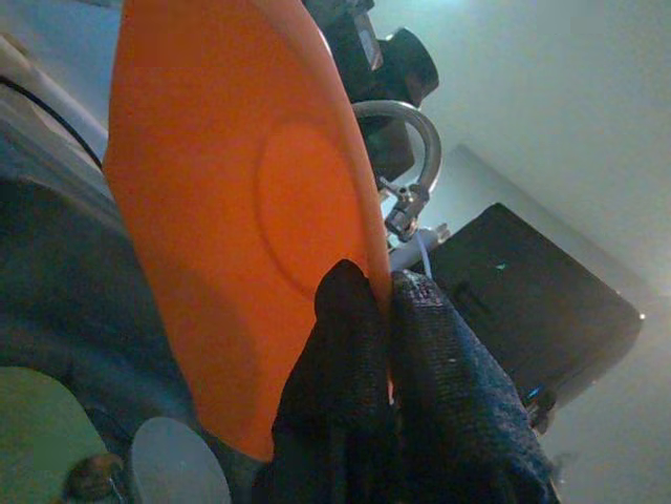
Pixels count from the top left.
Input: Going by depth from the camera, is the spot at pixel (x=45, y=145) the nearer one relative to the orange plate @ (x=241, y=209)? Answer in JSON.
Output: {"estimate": false}
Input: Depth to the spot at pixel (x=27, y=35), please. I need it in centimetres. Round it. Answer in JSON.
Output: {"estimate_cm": 39}
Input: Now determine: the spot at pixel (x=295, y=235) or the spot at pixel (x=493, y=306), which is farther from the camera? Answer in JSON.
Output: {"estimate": "spot at pixel (x=493, y=306)"}
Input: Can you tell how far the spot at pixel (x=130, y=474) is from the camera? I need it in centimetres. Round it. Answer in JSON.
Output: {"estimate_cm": 43}
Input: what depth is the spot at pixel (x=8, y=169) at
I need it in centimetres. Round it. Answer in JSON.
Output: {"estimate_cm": 36}
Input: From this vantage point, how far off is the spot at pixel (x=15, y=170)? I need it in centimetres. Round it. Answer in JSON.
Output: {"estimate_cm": 36}
